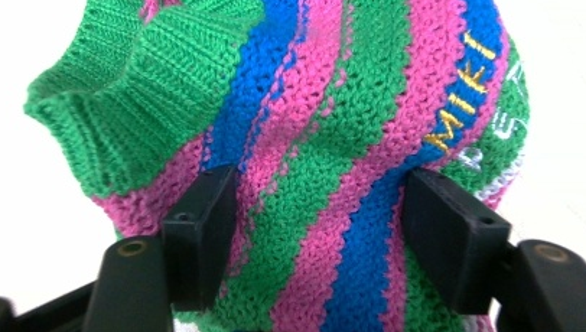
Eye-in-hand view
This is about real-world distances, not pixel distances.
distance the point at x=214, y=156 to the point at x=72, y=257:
6.9 cm
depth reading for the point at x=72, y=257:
10.9 cm
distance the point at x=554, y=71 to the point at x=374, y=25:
9.0 cm
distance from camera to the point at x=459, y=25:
8.0 cm
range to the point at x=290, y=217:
8.4 cm
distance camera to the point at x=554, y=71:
12.3 cm
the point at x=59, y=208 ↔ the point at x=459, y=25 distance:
13.8 cm
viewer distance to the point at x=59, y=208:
10.9 cm
